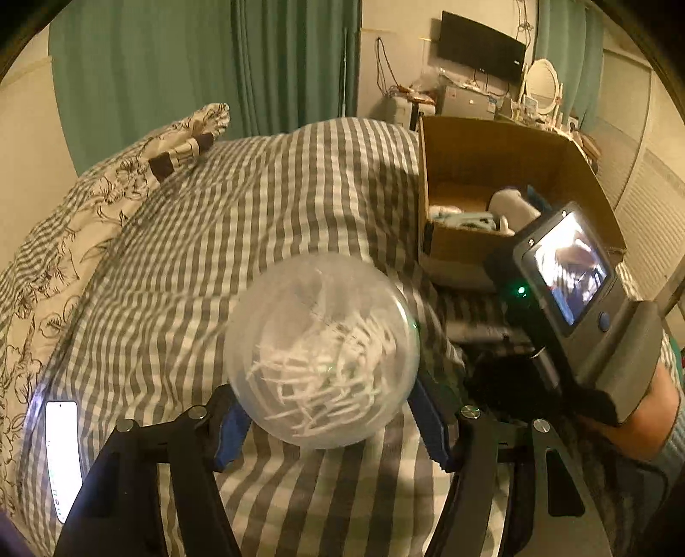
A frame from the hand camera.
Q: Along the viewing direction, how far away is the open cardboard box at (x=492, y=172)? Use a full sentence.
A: The camera's distance to the open cardboard box at (x=492, y=172) comes out to 28.1 centimetres.
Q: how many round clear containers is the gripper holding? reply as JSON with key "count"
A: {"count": 1}
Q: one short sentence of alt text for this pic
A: A gripper holds a round translucent container of white sticks over a bed with a checked cover.
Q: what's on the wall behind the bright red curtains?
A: The curtains are green, not red, and they hide what's behind them.
